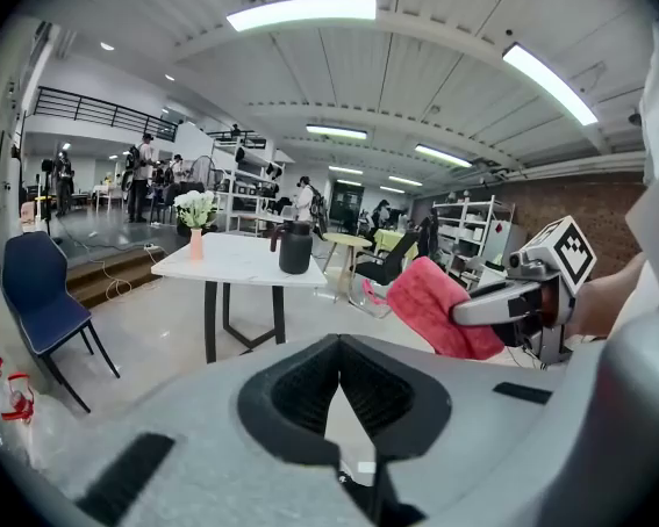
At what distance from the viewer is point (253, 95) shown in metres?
2.284

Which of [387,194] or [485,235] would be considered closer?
[485,235]

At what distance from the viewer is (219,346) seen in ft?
3.705

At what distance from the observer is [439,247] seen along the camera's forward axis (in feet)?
14.308

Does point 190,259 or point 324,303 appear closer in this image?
point 190,259

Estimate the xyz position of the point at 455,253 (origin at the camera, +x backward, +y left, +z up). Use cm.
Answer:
(-373.5, -307.9, 19.9)

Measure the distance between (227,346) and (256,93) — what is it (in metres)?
3.841

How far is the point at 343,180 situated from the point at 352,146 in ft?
4.477

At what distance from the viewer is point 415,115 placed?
2.169 meters

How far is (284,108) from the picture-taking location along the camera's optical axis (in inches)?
102.85

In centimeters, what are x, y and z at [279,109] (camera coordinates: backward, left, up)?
(-263.3, 101.3, 297.4)

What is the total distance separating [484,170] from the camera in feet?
9.067

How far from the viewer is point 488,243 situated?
2.669 m

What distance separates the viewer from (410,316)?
19.3cm

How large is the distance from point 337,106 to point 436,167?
3.476 meters

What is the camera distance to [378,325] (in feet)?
5.816

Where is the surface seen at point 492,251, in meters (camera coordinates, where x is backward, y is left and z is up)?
(-2.556, -3.050, 0.172)

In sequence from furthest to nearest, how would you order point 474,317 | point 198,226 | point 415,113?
1. point 415,113
2. point 198,226
3. point 474,317

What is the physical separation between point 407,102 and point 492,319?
3230 millimetres

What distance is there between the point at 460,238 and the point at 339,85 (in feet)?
13.326

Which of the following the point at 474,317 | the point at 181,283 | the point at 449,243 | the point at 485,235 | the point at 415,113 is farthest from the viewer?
the point at 449,243

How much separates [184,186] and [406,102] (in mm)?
3366

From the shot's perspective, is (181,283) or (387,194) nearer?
(181,283)
